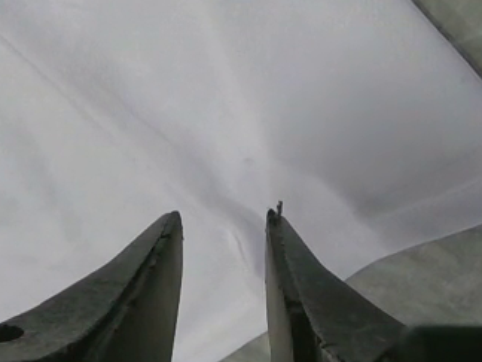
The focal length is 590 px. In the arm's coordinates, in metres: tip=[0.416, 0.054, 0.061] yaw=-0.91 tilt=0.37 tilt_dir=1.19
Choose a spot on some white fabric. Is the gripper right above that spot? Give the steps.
White fabric: at (54, 24)
Going straight down, the gripper lands at: (254, 139)
Error right in the image ≈ -0.063 m
Error up in the image ≈ 0.034 m
Image right, in the arm's axes = (cos(yaw), sin(yaw)) = (cos(-0.91), sin(-0.91)) = (0.614, -0.790)
Image up, in the arm's axes = (-sin(yaw), cos(yaw)) = (0.790, 0.614)
Move = error right * image right + error up * image up = -0.063 * (0.614, -0.790) + 0.034 * (0.790, 0.614) = (-0.012, 0.071) m
Target = tip + move = (0.416, 0.054) + (-0.012, 0.071) = (0.404, 0.125) m
Distance to move = sqrt((-0.012)^2 + 0.071^2) = 0.072 m
Lined up (within 0.02 m)? 0.072 >= 0.02, so no
